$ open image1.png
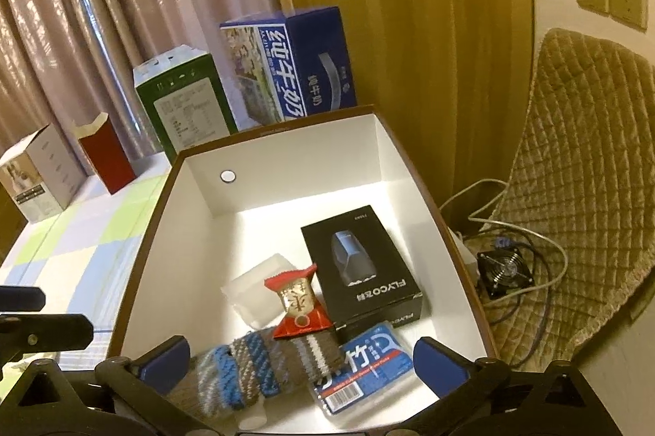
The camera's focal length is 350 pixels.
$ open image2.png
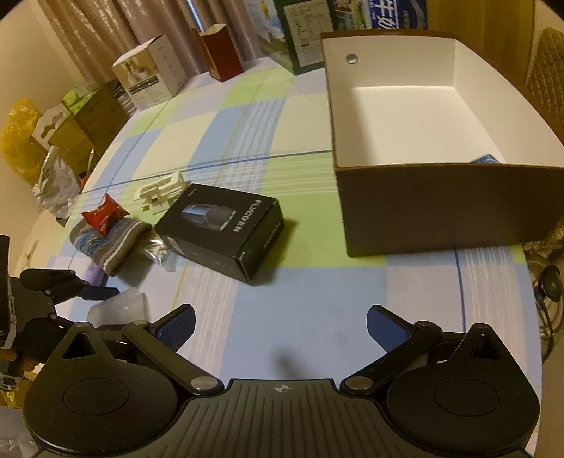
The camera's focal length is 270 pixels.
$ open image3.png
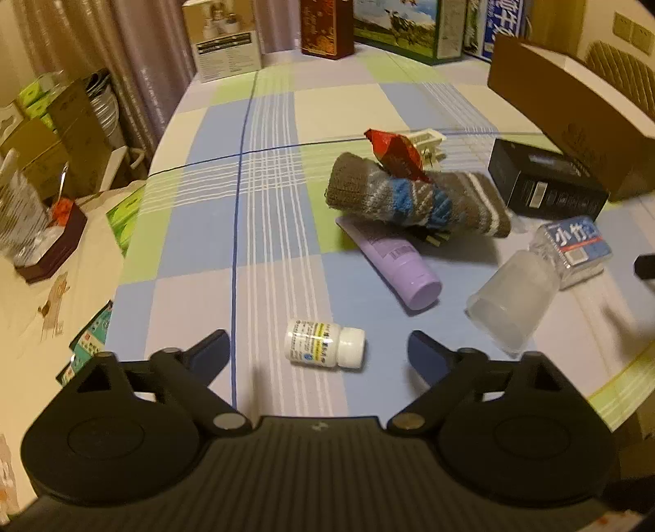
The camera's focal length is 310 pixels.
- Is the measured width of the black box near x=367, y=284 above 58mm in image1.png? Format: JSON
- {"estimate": true}
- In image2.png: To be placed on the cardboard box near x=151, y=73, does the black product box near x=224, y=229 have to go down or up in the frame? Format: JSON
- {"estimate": "up"}
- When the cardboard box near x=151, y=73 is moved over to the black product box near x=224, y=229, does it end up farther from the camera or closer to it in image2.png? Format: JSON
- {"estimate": "closer"}
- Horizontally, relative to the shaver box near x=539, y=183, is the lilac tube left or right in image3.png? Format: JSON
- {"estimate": "left"}
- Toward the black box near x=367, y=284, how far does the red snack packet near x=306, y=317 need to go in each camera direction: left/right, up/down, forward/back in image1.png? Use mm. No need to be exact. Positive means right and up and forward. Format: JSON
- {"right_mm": 52, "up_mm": 26, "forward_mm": 8}
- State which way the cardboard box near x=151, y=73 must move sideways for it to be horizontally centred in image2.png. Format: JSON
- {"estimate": "right"}
